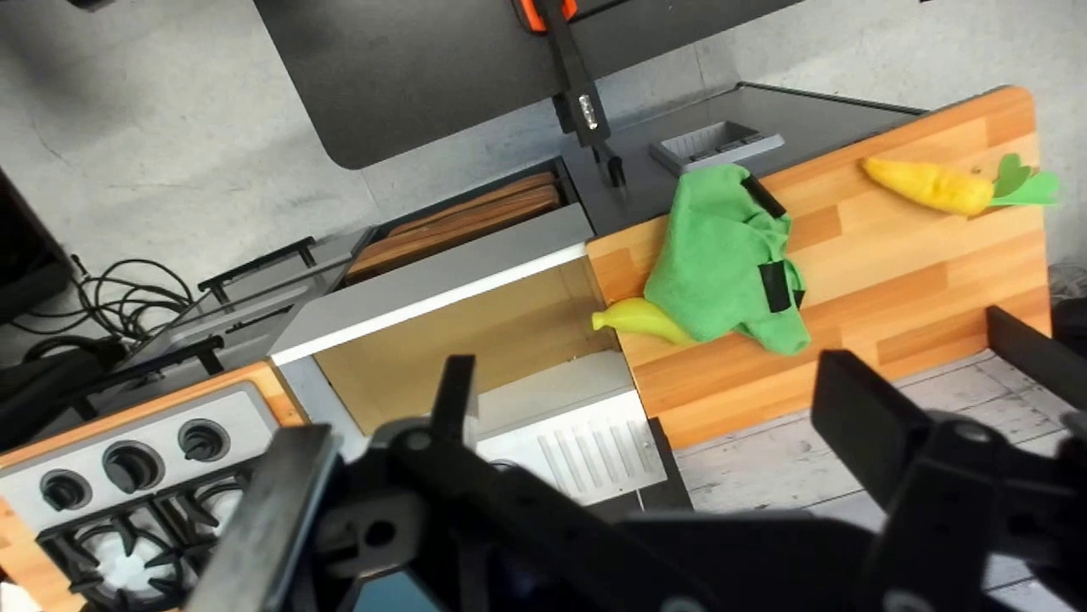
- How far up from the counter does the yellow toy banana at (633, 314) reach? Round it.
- 3cm
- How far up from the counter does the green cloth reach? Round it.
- 4cm
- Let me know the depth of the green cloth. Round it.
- 51cm
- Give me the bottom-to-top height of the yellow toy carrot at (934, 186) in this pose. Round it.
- 3cm
